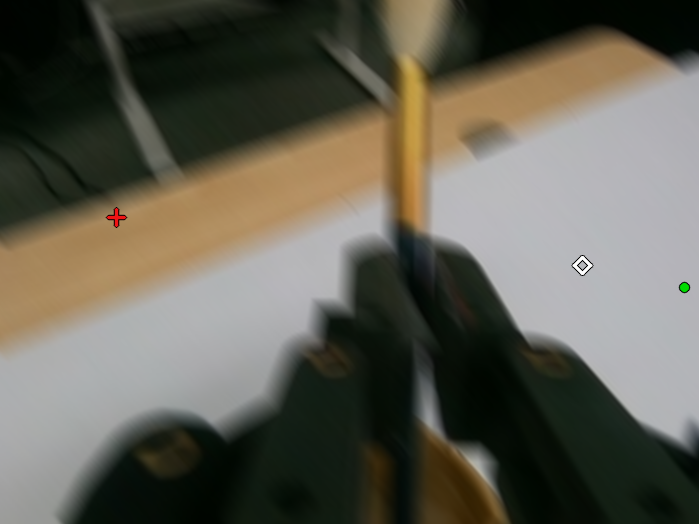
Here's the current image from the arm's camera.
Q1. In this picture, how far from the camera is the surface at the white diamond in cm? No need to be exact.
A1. about 28 cm

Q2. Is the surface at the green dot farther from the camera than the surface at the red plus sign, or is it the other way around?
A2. the surface at the red plus sign

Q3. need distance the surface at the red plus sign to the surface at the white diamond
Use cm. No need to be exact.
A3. about 30 cm

